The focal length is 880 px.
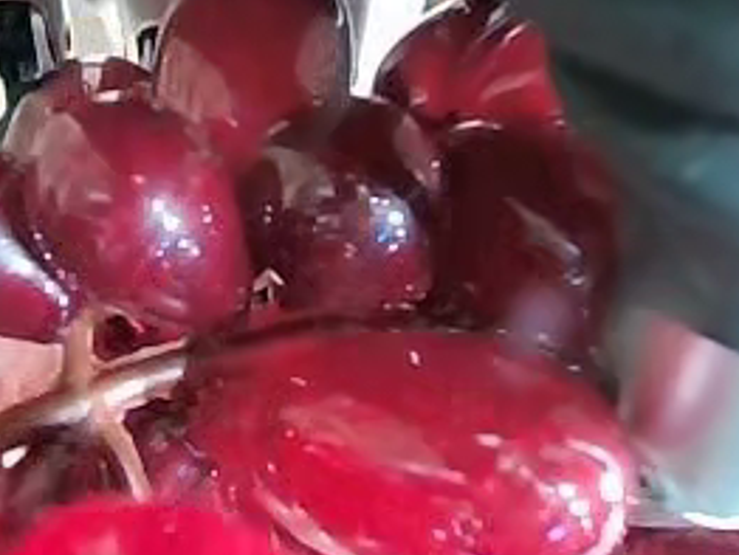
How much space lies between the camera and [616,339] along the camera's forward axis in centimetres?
7.0

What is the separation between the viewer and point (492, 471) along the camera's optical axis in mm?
69

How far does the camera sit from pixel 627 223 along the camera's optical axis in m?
0.065

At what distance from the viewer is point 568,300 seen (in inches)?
3.07

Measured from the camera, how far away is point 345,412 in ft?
0.237

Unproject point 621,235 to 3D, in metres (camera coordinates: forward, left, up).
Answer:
(0.066, -0.018, 0.003)

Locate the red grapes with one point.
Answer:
(165, 415)

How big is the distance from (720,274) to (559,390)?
1.7cm

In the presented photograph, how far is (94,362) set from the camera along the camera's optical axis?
79 mm

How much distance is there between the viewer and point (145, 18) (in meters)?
0.125

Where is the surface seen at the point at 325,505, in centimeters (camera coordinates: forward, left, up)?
(7.2, 0.4, -1.9)

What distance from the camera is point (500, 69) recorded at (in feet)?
0.308
